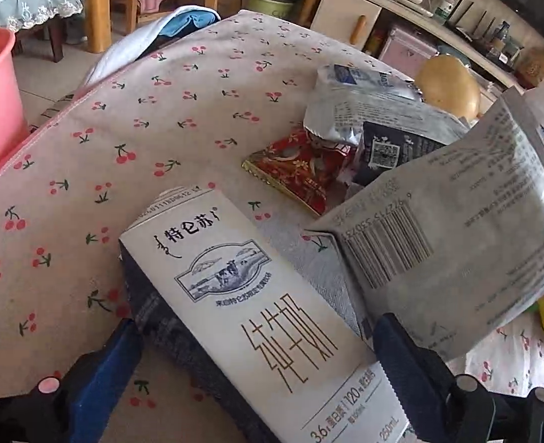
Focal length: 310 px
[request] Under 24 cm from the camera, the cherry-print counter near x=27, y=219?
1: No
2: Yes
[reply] 2
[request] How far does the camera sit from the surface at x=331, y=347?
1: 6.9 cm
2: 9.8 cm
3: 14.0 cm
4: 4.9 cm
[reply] 2
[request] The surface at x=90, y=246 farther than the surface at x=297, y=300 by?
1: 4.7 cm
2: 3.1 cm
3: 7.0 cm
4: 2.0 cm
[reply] 4
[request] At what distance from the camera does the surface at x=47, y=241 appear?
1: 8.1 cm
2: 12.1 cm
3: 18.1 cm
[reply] 2
